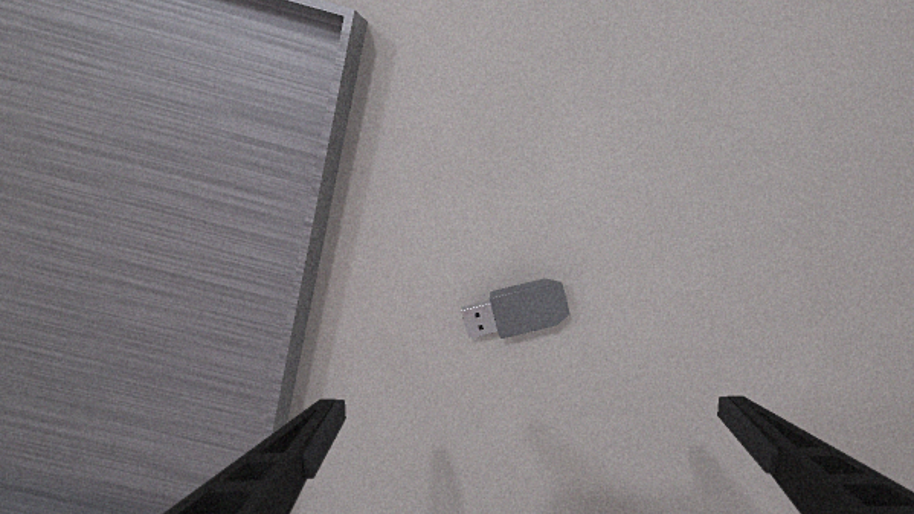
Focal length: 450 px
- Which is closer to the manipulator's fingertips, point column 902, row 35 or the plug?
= plug
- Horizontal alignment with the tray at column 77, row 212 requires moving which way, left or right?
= left
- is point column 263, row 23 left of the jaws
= yes
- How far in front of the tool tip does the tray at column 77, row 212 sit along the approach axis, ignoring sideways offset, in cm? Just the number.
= 7.0
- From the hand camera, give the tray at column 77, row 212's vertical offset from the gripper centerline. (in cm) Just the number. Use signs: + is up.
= 3.8
